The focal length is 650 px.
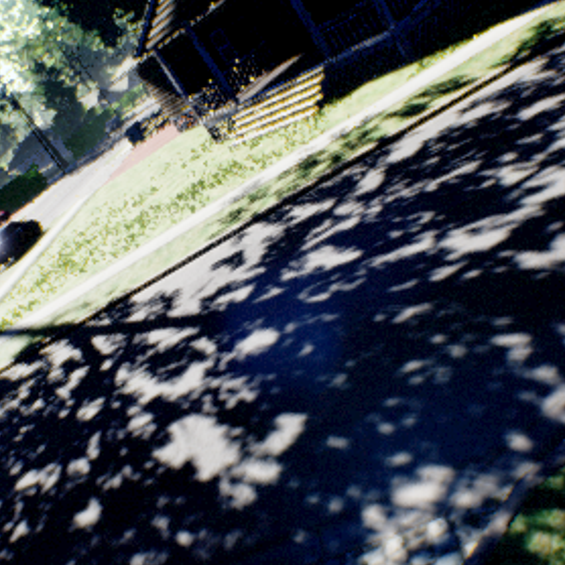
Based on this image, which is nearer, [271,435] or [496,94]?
[271,435]

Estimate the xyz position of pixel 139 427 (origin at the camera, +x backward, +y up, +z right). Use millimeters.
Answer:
(-8888, -1970, -2004)

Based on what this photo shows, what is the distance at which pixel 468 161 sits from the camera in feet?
33.4

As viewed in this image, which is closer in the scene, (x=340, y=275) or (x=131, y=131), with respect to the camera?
(x=340, y=275)

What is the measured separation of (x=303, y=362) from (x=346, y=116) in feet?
34.5

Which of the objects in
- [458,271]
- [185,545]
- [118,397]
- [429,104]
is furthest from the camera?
[429,104]

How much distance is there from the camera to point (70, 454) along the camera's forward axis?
9.43 meters

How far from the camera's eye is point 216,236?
14.2m

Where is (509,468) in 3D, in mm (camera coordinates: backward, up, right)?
(-5090, -1342, 1623)

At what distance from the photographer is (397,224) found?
970 centimetres

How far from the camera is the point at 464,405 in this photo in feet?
19.3

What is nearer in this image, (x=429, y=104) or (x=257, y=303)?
(x=257, y=303)

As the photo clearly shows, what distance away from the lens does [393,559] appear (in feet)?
16.3

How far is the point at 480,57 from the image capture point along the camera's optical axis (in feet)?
46.0

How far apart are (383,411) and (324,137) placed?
10.8 meters

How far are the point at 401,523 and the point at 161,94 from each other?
32435 mm

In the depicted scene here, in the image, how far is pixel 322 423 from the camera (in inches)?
265

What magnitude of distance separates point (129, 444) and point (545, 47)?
10.2 metres

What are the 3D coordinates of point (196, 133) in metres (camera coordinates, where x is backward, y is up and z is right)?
(-32.29, 7.65, -4.49)

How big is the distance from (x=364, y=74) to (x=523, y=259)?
1430 centimetres

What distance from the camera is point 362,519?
5.43 meters

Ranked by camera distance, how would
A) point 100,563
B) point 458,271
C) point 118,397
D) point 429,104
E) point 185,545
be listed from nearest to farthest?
1. point 185,545
2. point 100,563
3. point 458,271
4. point 118,397
5. point 429,104

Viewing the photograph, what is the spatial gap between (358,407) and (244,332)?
10.6ft
